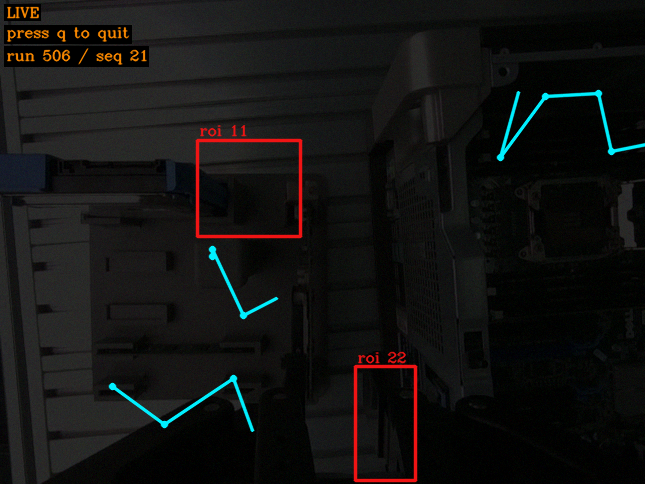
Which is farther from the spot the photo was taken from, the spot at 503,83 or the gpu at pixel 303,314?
The gpu at pixel 303,314.
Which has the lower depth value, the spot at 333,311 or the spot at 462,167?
The spot at 462,167.
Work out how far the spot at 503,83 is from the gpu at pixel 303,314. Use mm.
192 mm.
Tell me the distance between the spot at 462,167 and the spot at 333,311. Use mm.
198 mm.
